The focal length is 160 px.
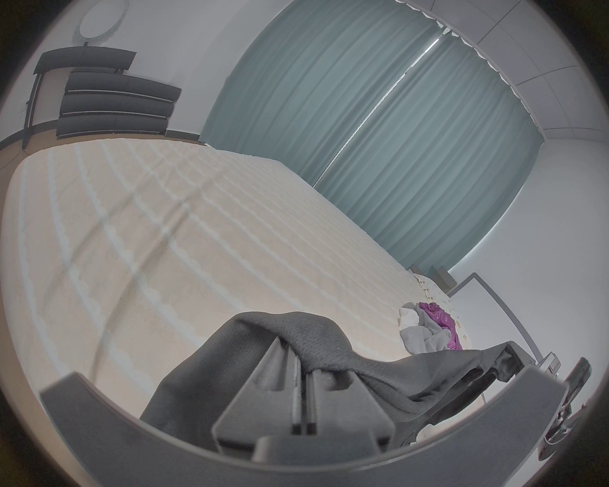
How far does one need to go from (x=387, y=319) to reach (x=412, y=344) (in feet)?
0.36

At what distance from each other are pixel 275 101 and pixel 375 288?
71.40 inches

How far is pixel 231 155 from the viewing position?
689 mm

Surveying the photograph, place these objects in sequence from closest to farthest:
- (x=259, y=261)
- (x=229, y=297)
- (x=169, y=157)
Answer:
(x=229, y=297) → (x=259, y=261) → (x=169, y=157)

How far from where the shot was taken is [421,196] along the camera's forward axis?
1.28m

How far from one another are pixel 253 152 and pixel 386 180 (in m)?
1.35

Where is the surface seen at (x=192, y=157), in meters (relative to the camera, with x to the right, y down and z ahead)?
(-0.368, -0.282, 0.437)

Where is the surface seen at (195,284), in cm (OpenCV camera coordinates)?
(-15.1, 5.8, 19.9)

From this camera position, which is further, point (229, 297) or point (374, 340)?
point (374, 340)

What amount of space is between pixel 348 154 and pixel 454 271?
5.299ft

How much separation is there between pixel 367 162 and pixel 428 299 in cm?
121.6

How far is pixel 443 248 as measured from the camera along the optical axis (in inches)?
54.22

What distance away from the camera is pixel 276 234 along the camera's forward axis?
419 millimetres

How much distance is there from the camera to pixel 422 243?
1425 mm

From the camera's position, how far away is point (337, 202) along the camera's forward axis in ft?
4.98

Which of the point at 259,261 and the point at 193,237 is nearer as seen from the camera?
the point at 193,237

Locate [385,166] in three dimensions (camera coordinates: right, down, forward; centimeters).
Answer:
(71.9, -67.5, 128.0)

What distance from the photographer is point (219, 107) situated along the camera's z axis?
4.747 ft

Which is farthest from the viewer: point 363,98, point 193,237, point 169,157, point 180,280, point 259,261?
point 363,98

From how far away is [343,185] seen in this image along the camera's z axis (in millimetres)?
1447

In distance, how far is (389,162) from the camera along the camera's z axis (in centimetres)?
125.4

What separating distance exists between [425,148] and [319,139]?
95.9 cm

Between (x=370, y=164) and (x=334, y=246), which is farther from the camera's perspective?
(x=370, y=164)
